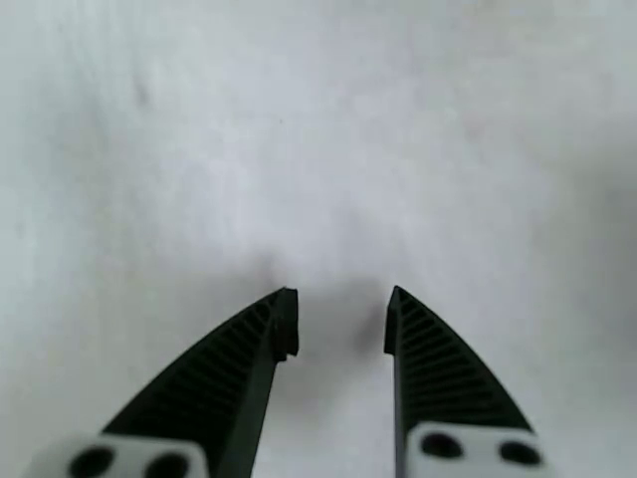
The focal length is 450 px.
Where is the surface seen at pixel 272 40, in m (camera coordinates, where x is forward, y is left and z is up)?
(0.142, 0.015, 0.063)

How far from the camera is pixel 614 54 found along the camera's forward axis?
0.121 m

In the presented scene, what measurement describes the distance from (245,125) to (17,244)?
9.4cm

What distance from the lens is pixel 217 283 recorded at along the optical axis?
0.144 meters

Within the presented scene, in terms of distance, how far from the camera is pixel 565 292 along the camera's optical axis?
0.404 ft

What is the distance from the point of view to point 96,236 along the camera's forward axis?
0.154m

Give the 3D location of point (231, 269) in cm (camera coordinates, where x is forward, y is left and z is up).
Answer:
(14.4, 2.8, -0.9)

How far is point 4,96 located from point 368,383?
163 mm

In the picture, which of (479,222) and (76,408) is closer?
(479,222)

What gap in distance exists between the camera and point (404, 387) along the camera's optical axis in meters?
0.091

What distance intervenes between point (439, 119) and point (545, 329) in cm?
6.6

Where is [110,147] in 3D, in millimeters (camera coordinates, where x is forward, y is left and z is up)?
(153, 71, 31)

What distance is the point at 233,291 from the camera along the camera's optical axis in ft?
0.470

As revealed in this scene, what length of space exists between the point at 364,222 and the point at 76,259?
10.0 cm

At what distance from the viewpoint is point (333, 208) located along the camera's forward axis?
13.7 cm

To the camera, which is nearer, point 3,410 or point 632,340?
point 632,340

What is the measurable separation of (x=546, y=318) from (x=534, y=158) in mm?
44

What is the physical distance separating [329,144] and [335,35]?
0.033 meters

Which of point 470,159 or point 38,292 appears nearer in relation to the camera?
point 470,159

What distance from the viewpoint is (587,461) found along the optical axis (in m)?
0.121

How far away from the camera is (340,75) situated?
0.137 metres
